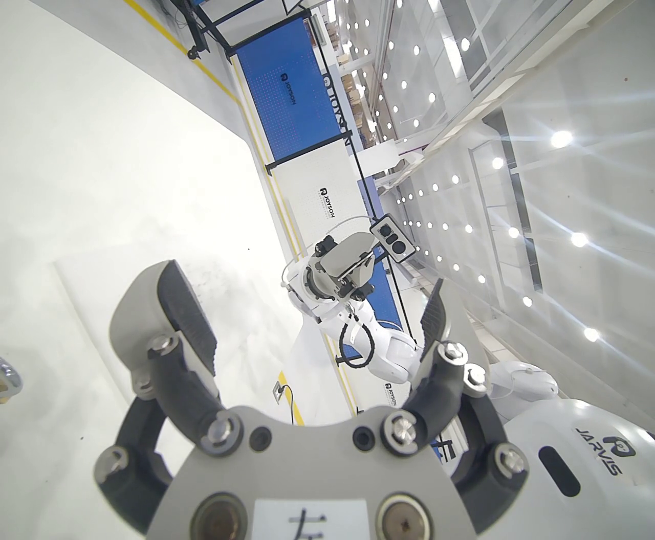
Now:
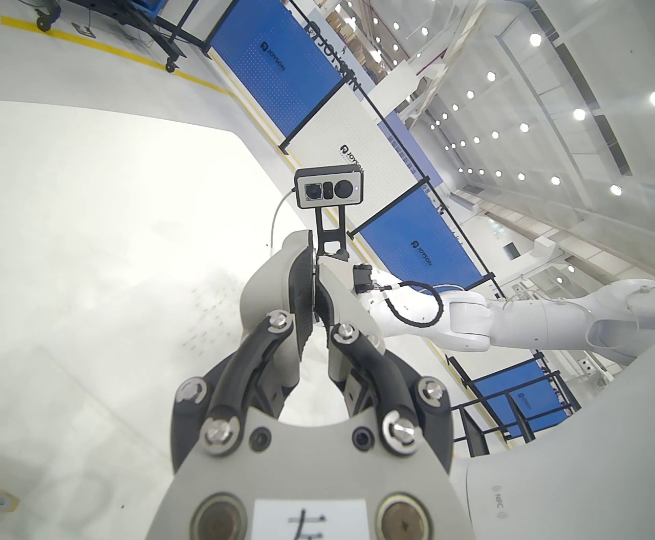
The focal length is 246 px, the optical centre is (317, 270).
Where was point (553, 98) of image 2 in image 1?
[497, 213]
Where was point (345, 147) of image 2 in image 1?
[324, 190]
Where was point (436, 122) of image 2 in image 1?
[402, 199]
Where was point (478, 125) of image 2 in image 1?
[434, 214]
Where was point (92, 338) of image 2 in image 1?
[99, 273]
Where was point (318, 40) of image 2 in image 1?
[330, 90]
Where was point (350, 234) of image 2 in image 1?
hidden
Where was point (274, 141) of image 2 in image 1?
[263, 159]
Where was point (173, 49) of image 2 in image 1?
[201, 40]
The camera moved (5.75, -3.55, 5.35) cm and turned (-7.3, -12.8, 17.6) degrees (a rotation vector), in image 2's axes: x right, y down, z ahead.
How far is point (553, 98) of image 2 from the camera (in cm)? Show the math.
In image 1: (497, 213)
Lens distortion: too large to triangulate
Estimated depth: about 385.0 cm
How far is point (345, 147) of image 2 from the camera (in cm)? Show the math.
In image 1: (324, 190)
Lens distortion: small
With the camera's turn undone = (324, 190) rotated by (7.3, 12.8, -17.6) degrees = (349, 145)
Shift in x = 349 - 345 = 4 px, too small to triangulate
Estimated depth: about 292.8 cm
